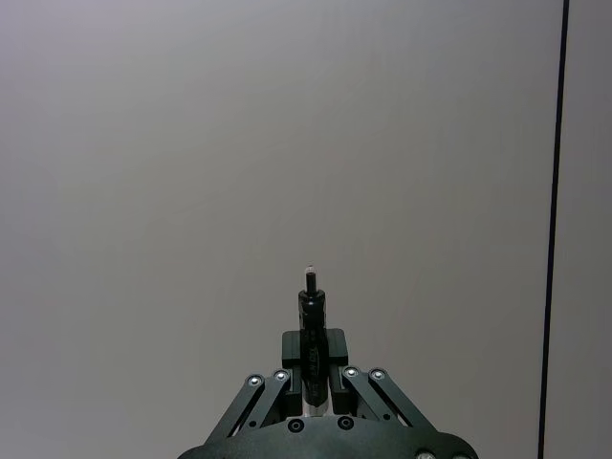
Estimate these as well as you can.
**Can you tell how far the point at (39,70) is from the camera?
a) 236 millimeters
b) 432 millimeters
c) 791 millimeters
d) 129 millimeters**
b

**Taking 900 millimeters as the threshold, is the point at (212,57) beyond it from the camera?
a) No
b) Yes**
a

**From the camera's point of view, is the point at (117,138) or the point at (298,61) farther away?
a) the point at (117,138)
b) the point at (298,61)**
a

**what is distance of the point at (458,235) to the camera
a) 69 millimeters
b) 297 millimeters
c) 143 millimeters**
b

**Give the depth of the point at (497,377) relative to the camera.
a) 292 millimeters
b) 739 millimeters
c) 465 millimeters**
a

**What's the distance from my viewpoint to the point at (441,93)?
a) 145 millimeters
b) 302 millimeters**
b

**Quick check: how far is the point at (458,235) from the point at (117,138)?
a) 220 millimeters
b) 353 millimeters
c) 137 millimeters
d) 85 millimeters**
b

